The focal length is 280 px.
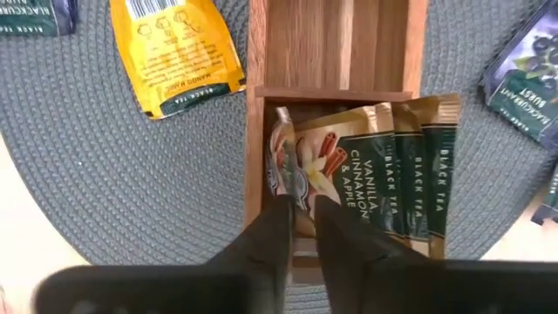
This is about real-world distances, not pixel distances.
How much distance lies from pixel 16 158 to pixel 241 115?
147mm

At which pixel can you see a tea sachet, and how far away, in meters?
(292,170), 0.139 meters

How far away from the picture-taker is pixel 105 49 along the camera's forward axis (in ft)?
0.56

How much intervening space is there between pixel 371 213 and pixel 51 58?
205mm

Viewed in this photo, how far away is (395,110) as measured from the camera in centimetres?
11.7

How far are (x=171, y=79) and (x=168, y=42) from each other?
2.0 cm

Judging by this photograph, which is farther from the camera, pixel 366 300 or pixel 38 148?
pixel 38 148

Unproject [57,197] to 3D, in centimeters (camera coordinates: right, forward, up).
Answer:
(-14.2, 18.2, -2.5)

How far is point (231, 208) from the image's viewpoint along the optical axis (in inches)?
7.23

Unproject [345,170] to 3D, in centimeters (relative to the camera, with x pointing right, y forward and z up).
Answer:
(3.1, 12.8, -0.5)

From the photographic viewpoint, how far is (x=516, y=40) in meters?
0.17

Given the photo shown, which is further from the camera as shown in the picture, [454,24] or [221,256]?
[454,24]

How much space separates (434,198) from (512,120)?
116 mm

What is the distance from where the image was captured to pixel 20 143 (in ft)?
0.58

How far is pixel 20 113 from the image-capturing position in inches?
6.92

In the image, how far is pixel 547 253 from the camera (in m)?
0.19

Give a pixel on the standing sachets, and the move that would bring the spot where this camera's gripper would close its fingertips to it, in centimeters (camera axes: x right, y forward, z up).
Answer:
(397, 166), offset (3.9, 0.6, 1.6)

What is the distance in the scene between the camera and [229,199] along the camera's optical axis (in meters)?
0.18

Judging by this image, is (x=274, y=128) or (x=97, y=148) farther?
(x=97, y=148)
